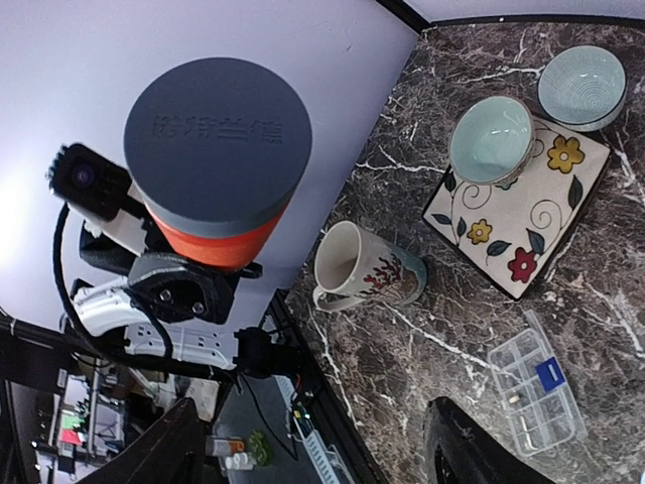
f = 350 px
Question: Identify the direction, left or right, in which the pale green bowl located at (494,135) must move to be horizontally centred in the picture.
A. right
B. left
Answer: B

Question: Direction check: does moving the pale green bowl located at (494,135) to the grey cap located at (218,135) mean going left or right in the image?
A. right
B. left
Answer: B

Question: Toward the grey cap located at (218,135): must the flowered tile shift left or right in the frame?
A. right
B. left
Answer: B

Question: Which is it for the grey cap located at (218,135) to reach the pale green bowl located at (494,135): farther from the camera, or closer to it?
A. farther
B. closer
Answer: A

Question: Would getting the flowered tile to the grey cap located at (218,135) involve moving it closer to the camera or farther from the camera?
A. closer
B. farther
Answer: A

